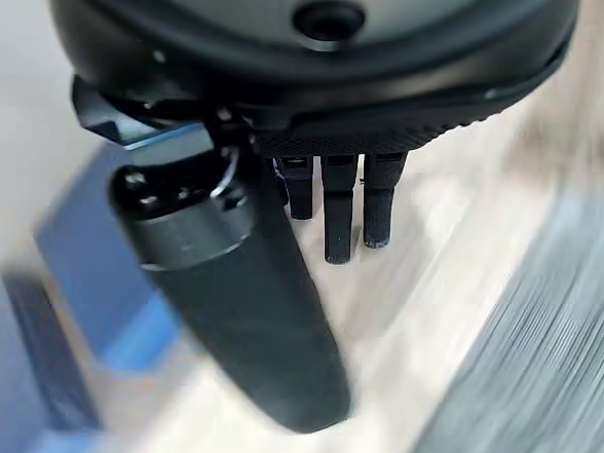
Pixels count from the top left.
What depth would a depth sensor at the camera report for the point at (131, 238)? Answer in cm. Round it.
6 centimetres.
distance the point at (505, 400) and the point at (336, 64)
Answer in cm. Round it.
15 centimetres.
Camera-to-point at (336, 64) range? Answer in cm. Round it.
4 centimetres.
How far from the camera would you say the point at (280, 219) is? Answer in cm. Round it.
6 centimetres.
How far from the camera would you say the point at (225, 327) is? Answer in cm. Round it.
6 centimetres.
